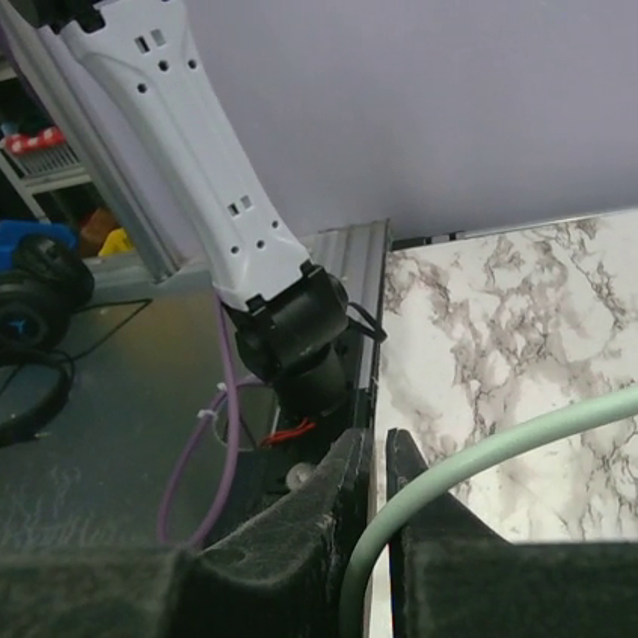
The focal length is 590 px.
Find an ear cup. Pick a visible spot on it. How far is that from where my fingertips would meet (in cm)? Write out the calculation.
Where the fingertips would meet: at (379, 444), depth ~ 14.9 cm
Ear cup: at (44, 257), depth ~ 68.9 cm
Forward = object depth - fingertip depth = 68.9 - 14.9 = 54.0 cm
Right of the fingertips ~ -41.6 cm
Down from the fingertips ~ -14.8 cm
Straight-line distance = sqrt(forward**2 + right**2 + down**2) = sqrt(54.0**2 + (-41.6)**2 + (-14.8)**2) = 69.8 cm
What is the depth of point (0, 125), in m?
2.103
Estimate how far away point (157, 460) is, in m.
0.541
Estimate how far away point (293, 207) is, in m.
0.739
